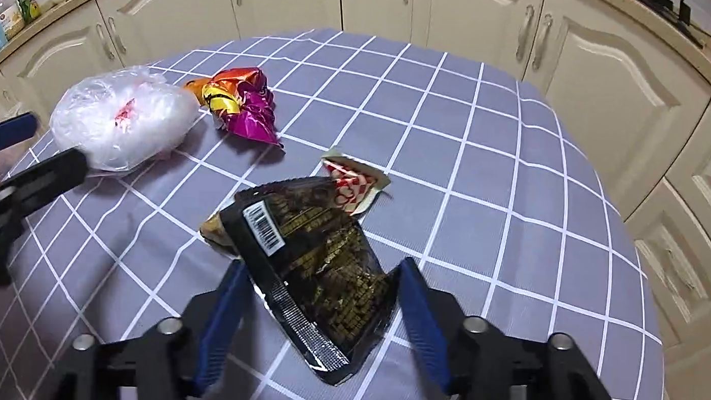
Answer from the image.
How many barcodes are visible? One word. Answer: One
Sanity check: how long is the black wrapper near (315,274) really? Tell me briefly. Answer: Judging from the image, the black wrapper near (315,274) is about 70 millimeters long.
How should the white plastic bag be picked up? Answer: Gently pinch its loose plastic
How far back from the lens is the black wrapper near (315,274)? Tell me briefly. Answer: The z-distance from the camera to the black wrapper near (315,274) is 105 millimeters.
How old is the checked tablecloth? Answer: Can't tell from the photo
